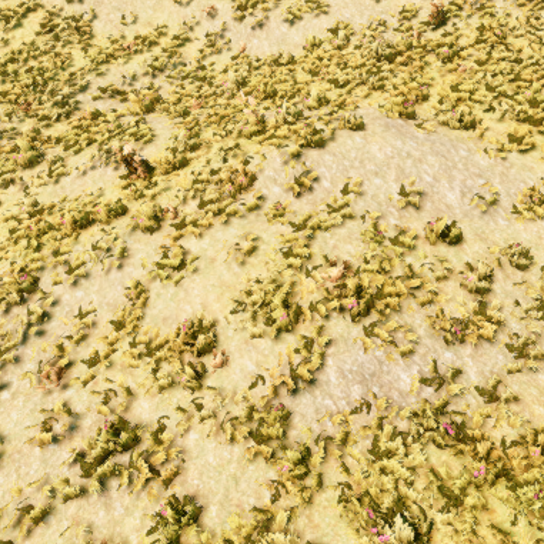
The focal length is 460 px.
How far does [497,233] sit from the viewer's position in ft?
27.6

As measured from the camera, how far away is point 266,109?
1158 cm

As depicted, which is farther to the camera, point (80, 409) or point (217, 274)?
point (217, 274)

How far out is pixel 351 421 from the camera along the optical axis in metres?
6.44

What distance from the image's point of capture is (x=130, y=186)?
401 inches

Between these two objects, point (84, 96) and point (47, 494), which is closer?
point (47, 494)

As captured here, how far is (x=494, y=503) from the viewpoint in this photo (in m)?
5.49

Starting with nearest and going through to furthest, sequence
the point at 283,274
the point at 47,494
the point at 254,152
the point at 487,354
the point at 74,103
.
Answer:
the point at 47,494 → the point at 487,354 → the point at 283,274 → the point at 254,152 → the point at 74,103

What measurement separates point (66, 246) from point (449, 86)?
9.40 meters

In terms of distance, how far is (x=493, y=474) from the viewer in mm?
5522

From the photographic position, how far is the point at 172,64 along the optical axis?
14.3 metres

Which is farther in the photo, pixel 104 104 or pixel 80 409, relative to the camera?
pixel 104 104

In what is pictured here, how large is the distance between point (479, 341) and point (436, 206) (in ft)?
9.71

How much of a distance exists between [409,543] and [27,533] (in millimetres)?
4938

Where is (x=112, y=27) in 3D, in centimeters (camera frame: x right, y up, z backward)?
(-504, 776, -1534)

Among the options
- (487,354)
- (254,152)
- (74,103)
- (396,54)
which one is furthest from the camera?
(74,103)

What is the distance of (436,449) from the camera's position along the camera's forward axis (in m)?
6.07

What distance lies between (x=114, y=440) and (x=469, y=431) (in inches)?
199

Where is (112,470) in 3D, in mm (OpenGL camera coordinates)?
(-2153, -2715, -6275)

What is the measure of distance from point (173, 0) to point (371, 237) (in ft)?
38.6

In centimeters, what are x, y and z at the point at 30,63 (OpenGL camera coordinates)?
(-725, 628, -1468)

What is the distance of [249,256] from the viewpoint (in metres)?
8.21

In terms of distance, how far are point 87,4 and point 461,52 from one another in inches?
469
